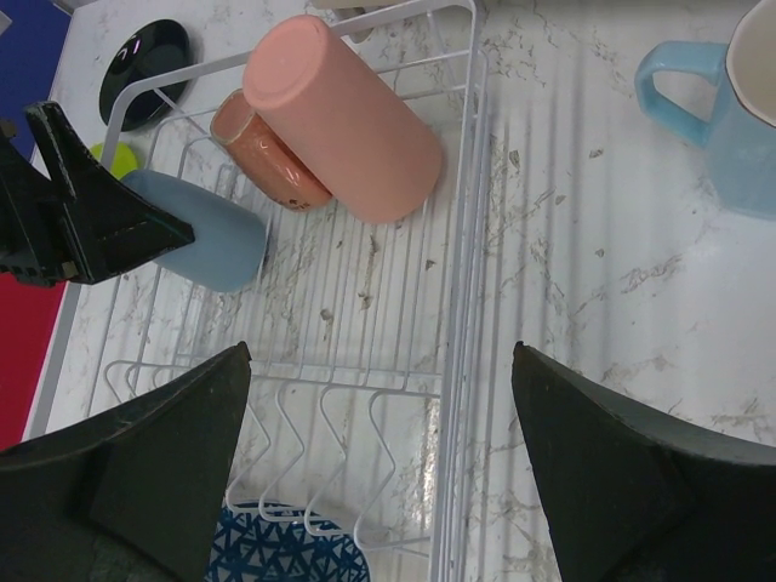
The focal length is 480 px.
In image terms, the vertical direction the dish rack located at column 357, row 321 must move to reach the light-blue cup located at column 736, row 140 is up.
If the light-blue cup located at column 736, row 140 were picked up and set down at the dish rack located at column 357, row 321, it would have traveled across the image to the left.
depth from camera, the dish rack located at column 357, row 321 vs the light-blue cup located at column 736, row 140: farther
